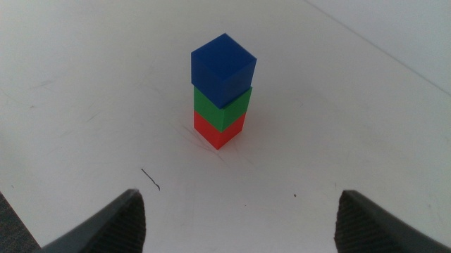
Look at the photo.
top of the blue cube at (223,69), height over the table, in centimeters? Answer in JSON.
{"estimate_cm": 15.1}
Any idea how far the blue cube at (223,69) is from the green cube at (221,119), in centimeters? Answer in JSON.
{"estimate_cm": 7.1}
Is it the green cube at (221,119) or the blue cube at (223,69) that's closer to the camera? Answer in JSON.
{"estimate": "blue cube"}
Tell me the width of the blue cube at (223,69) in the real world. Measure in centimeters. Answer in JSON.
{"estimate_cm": 7.1}
